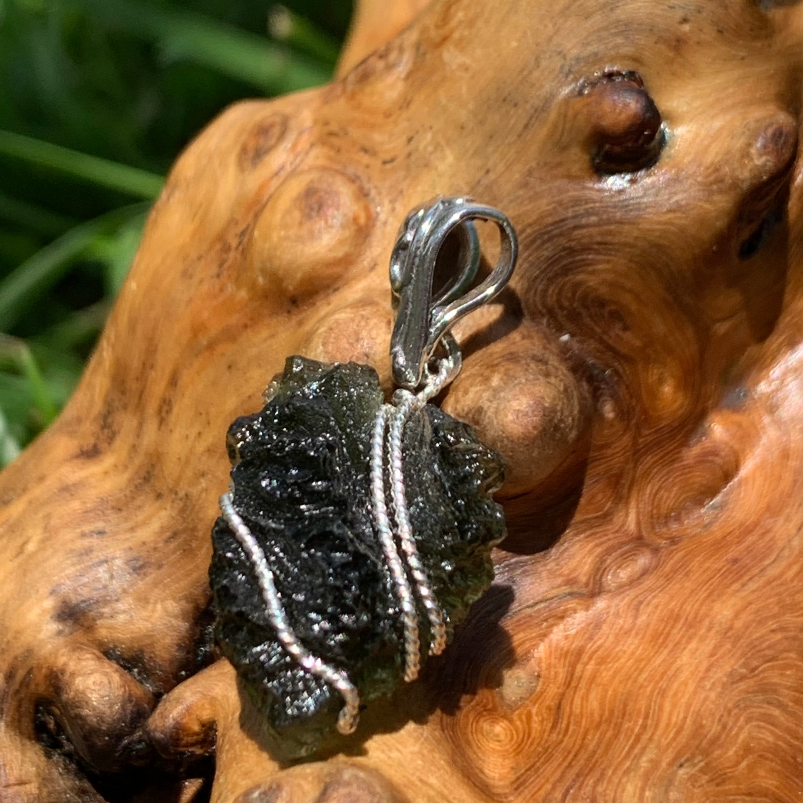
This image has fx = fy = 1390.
What's the depth to the moldavite pendant? Answer in a sentence.
=> The distance from the camera to the moldavite pendant is 7.9 cm.
Please report the distance between the lens and the pendant loop. Answer in a sentence.
=> The distance between the lens and the pendant loop is 8.3 cm.
Camera distance of the silver wire wrap located at [402, 513]? Answer in a sentence.
=> Relative to the camera, the silver wire wrap located at [402, 513] sits at a depth of 7.8 cm.
please estimate depth for the surface at [713, 234]
Answer in a sentence.
=> The surface at [713, 234] sits 8.4 cm from the camera.
